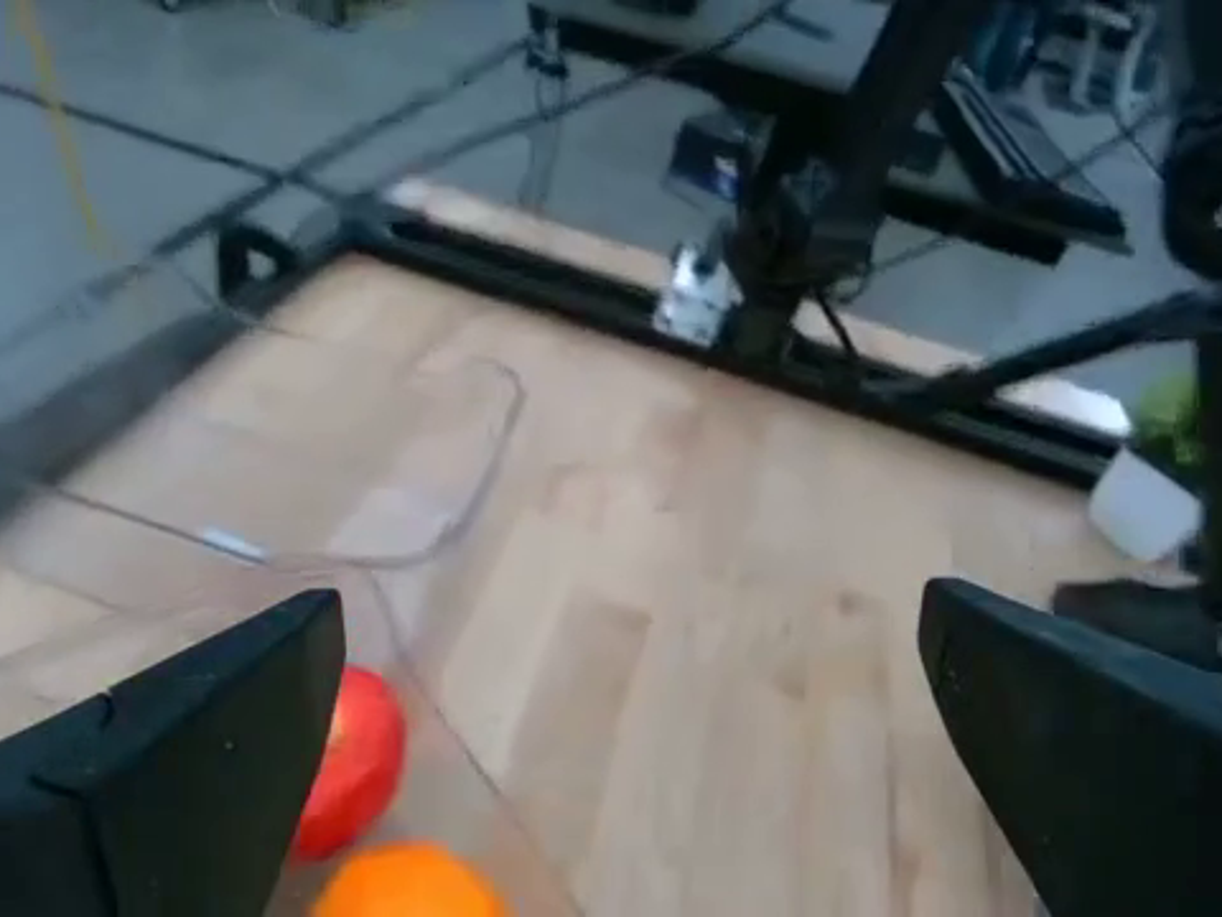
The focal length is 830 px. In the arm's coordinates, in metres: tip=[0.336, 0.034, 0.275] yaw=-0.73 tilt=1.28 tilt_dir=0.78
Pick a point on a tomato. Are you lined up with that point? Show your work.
Tomato: at (350, 750)
Spot straight below the gripper: below the image
Error right in the image ≈ -0.046 m
Error up in the image ≈ 0.098 m
Image right, in the arm's axes = (cos(yaw), sin(yaw)) = (cos(-0.73), sin(-0.73)) = (0.745, -0.667)
Image up, in the arm's axes = (-sin(yaw), cos(yaw)) = (0.667, 0.745)
Move = error right × image right + error up × image up = -0.046 × (0.745, -0.667) + 0.098 × (0.667, 0.745) = (0.031, 0.104) m
New position = tip + move = (0.336, 0.034) + (0.031, 0.104) = (0.367, 0.138) m
Distance to move = √(0.031² + 0.104²) = 0.109 m
Lined up (within 0.02 m)? 0.109 ≥ 0.02, so no
